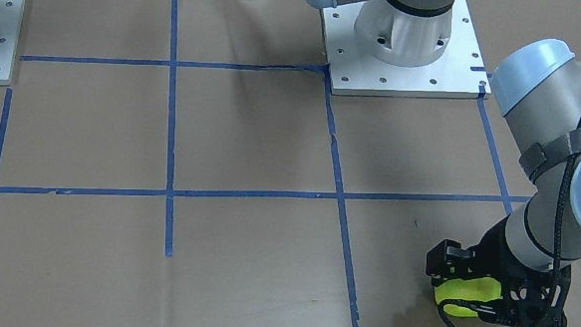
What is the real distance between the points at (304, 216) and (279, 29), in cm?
36.4
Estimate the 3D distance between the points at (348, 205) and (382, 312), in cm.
16.9
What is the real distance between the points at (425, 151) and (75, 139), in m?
0.52
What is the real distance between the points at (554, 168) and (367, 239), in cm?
35.0
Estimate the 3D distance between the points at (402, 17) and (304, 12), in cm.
18.0
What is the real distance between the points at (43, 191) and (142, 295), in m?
0.21
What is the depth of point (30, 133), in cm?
101.3
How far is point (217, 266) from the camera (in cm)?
91.6
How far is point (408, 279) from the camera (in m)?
0.92
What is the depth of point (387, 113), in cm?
106.0
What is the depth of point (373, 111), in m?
1.06
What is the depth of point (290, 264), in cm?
92.0
